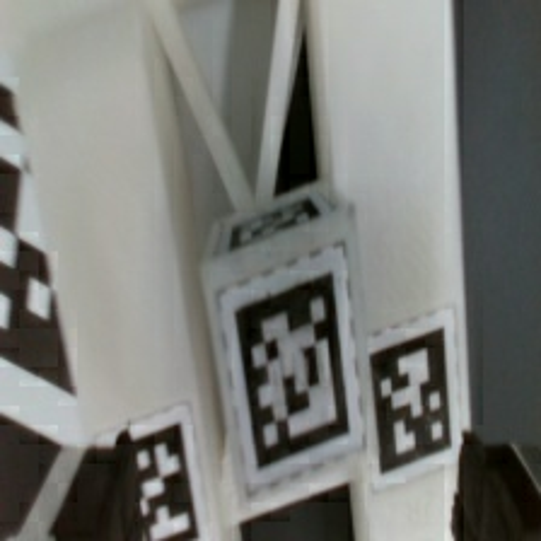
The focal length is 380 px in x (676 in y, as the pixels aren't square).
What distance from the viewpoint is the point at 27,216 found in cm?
12.3

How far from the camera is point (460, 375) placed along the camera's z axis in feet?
0.34

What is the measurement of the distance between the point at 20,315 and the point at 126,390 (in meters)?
0.05

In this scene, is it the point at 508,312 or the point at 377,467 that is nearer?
the point at 377,467

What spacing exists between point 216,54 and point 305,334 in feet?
0.21

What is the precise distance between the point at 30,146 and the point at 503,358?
152 mm

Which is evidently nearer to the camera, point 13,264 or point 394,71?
point 394,71

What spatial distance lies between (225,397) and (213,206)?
0.05m

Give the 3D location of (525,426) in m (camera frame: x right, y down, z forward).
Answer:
(0.093, 0.033, 0.141)

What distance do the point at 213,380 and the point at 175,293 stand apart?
0.03 metres

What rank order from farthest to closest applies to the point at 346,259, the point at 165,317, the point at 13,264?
the point at 13,264, the point at 165,317, the point at 346,259

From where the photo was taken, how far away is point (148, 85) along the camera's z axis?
3.64 inches

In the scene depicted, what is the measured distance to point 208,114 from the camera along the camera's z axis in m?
0.10

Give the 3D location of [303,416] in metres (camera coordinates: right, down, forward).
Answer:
(0.006, 0.018, 0.080)

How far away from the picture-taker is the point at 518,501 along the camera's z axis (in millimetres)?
68

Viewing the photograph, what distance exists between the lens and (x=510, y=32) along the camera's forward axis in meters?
0.12

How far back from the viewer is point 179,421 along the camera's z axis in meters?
0.10

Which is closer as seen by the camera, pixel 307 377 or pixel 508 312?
pixel 307 377

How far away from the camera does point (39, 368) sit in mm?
129

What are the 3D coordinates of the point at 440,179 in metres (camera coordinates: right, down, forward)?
(0.042, -0.012, 0.097)

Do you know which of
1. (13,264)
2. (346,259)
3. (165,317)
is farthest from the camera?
(13,264)

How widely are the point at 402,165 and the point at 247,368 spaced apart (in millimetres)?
50

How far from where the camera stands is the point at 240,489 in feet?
0.27
